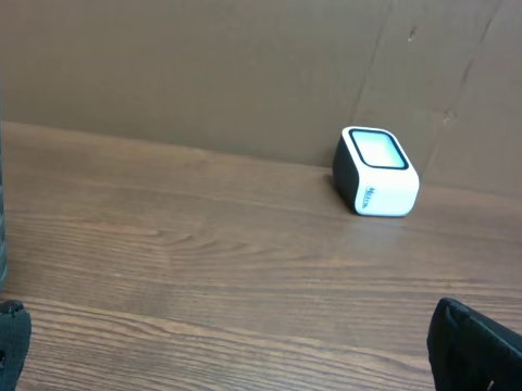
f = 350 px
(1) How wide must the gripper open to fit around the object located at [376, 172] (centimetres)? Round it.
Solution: 12
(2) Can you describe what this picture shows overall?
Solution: A small box-shaped object with rounded corners sits near the back of a wooden surface, close to a plain wall. Most of the surface is empty. Dark parts, probably of a gripper, show at the lower left and right edges, and part of another object is at the left edge.
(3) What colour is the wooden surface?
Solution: Brown
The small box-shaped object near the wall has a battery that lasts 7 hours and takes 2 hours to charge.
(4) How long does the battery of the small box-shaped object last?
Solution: Its battery lasts 7 hours.
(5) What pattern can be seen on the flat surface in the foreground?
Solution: Wood grain
